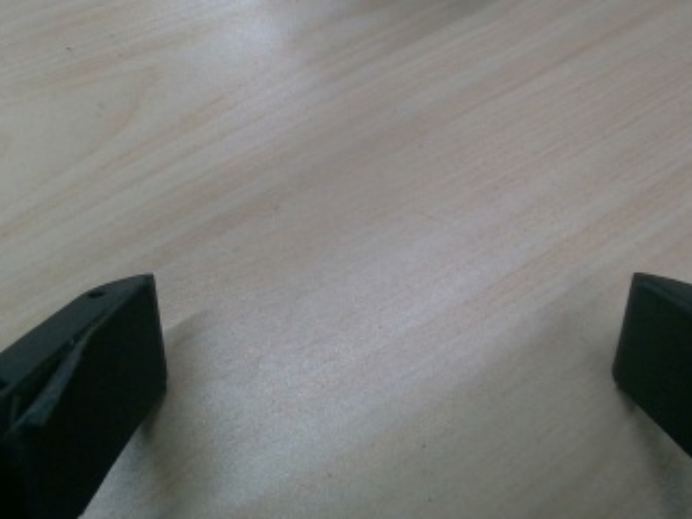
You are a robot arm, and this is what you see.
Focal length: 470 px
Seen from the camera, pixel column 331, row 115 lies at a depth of 13 centimeters.
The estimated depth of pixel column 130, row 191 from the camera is 12 centimeters.
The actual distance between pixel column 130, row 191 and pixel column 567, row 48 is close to 13 centimeters.
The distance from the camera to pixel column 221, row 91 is 13 centimeters.
